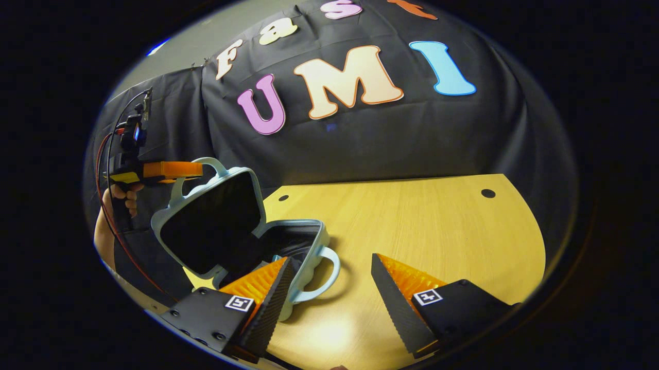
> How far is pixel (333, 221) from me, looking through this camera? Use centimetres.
Approx. 54.4 cm.
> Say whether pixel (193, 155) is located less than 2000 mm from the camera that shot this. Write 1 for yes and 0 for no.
1
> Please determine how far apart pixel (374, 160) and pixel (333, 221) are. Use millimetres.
Approx. 340 mm.
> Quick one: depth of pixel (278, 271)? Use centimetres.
Approx. 11.4 cm.
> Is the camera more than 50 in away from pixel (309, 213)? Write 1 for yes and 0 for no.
0
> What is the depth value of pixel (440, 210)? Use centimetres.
Approx. 42.1 cm.
